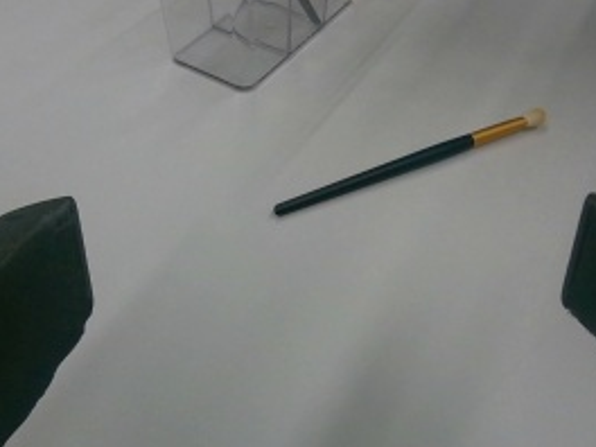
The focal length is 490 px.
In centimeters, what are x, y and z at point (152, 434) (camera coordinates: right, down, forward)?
(-5.0, 7.3, 16.7)

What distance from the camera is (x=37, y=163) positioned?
244mm

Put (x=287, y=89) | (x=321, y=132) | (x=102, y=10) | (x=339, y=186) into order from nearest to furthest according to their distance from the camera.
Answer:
(x=339, y=186) < (x=321, y=132) < (x=287, y=89) < (x=102, y=10)

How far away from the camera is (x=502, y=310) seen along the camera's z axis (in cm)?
20.0

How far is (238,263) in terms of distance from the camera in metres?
0.211

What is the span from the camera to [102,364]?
18.2 cm

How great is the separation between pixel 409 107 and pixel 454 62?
55mm

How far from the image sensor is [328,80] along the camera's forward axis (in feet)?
0.951

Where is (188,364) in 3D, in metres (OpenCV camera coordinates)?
(-0.041, 0.053, 0.183)

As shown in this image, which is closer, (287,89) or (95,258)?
(95,258)

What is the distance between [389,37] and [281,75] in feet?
0.266

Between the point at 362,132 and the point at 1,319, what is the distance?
0.222 meters

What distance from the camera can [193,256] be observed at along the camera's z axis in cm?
21.3

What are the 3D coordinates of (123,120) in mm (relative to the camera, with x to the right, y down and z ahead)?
(-94, -55, 265)

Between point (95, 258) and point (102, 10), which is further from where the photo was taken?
point (102, 10)

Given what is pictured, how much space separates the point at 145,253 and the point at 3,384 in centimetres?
15.2

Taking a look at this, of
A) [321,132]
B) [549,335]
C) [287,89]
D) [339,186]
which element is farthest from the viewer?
[287,89]

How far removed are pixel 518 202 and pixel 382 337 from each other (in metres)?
0.101

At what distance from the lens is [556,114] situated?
276mm

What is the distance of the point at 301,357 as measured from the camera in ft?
0.610

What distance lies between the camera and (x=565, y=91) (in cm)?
28.8

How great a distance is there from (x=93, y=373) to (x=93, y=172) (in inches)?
4.12
